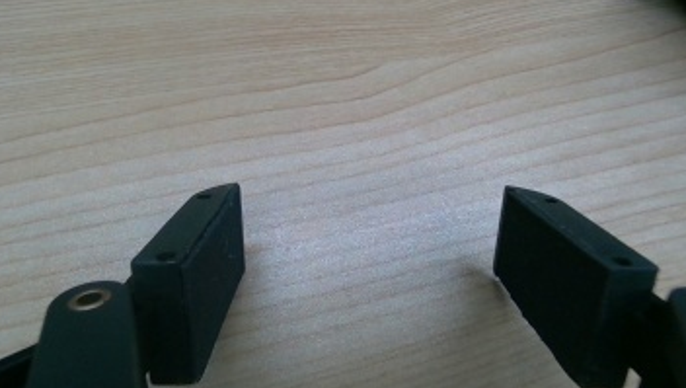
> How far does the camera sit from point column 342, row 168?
I'd say 12.8 cm.
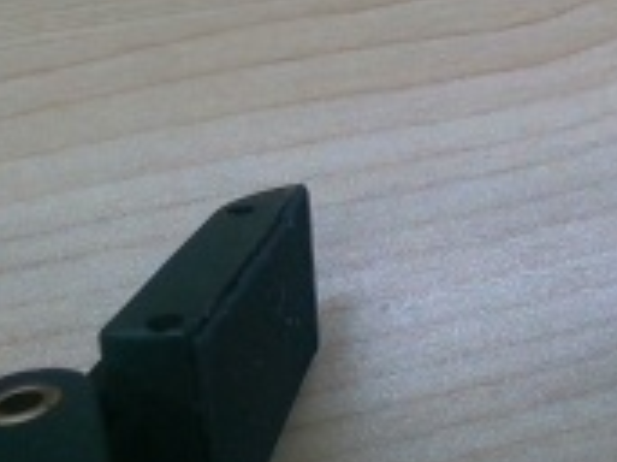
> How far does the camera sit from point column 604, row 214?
I'd say 11.5 cm.
